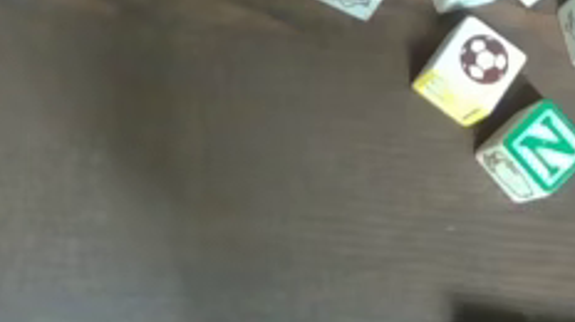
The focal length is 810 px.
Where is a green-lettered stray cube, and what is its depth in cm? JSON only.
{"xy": [531, 154], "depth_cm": 32.1}
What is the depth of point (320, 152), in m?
0.34
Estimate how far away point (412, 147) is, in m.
0.35
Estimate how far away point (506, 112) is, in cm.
35.5
